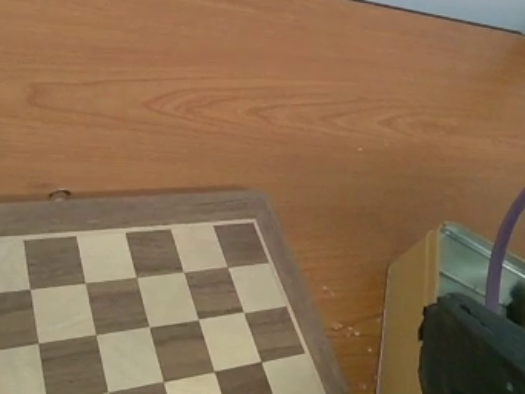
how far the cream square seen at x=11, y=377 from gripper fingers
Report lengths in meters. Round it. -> Roughly 0.23m
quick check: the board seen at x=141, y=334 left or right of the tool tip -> Left
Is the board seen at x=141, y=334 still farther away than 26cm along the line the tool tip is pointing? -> No
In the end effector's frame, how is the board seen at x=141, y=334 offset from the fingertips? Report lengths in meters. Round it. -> 0.03m left, 0.17m down, 0.17m forward
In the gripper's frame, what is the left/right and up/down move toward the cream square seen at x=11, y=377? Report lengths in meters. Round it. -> 0.09m left, 0.16m down
